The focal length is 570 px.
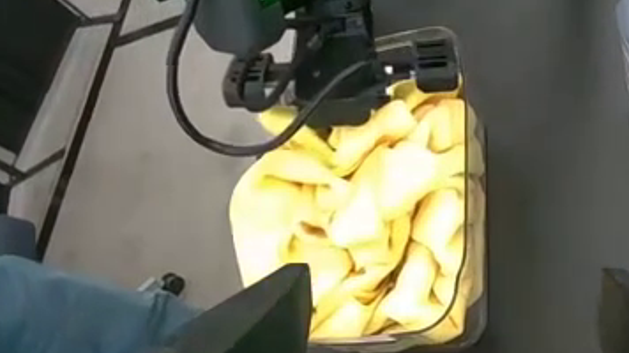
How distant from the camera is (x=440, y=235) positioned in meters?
0.391

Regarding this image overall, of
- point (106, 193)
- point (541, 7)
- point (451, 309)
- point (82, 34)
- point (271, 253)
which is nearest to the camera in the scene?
point (451, 309)

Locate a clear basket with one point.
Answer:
(467, 249)

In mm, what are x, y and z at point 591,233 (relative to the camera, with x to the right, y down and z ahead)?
(218, 45, 422)

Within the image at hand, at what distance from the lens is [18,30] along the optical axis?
278.5 cm

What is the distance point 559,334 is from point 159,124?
2.040 m

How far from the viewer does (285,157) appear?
1.410ft

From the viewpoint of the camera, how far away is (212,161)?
6.575 ft

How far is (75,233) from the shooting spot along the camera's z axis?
2.220 m

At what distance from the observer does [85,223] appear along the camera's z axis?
221.9cm

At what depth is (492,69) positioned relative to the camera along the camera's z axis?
1.797ft

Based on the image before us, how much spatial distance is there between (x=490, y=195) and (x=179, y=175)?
1693 mm

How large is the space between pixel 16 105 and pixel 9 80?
109 millimetres

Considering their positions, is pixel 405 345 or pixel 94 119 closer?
pixel 405 345

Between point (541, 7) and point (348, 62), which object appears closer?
point (348, 62)

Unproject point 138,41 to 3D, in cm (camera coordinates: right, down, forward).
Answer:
(-74.6, -58.5, 264.1)

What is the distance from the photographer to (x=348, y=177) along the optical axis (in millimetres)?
425

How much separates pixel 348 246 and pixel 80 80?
2608 millimetres
